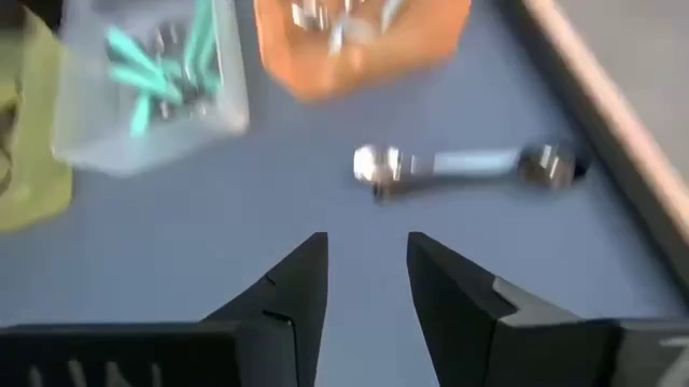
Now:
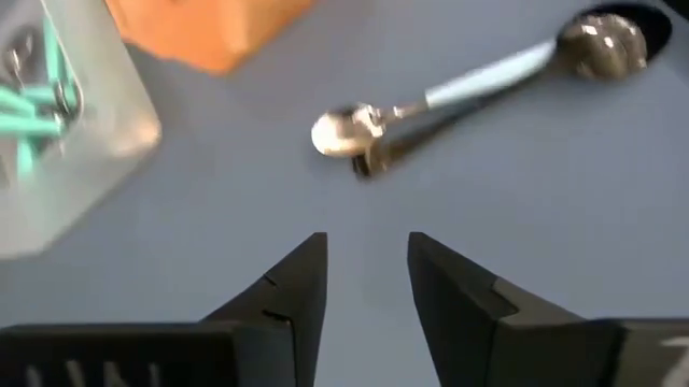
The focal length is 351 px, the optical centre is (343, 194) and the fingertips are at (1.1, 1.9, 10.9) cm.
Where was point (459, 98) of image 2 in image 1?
[452, 170]
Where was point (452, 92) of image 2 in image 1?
[449, 165]
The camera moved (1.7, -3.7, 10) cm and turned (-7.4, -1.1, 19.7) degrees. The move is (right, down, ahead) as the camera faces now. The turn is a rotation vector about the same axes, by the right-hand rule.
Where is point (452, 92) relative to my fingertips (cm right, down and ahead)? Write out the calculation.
In image 1: (449, 165)
Lens distortion: small
Corrected for the turn = (449, 165) rotated by (7.4, 1.1, -19.7) degrees = (435, 83)
Disparity in x = 435 - 452 = -17 px
Pixels from centre = 435 - 343 = 92 px
Depth = (focal length * move right - pixels from centre * move ahead) / disparity = (351 * 1.7 - 92 * 10) / (-17) = (596.7 - 920) / (-17) = -323.3 / (-17) = 19.0 cm
Right of the camera = (x - centre x) * depth / focal length = (452 - 343) * 19.0 / 351 = 5.9 cm
Down from the camera = (y - centre y) * depth / focal length = (92 - 194) * 19.0 / 351 = -5.5 cm
Offset = (right, down, depth) - fingertips = (5.9, -5.5, 19.0) - (1.1, 1.9, 10.9) = (4.8, -7.4, 8.1) cm
Between the fingers? no
